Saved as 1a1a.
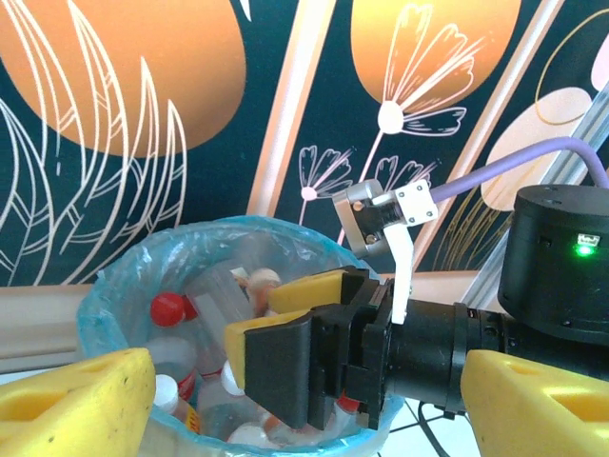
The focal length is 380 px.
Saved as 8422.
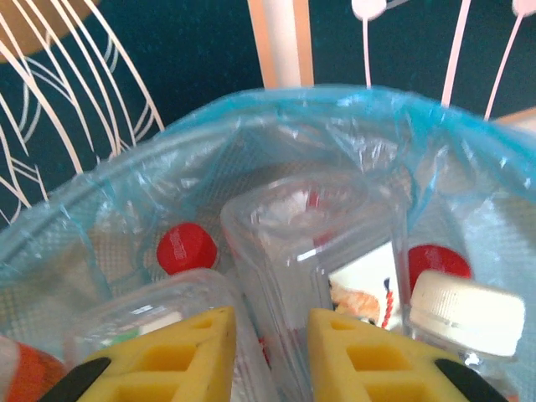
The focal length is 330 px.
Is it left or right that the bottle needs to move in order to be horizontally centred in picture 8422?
left

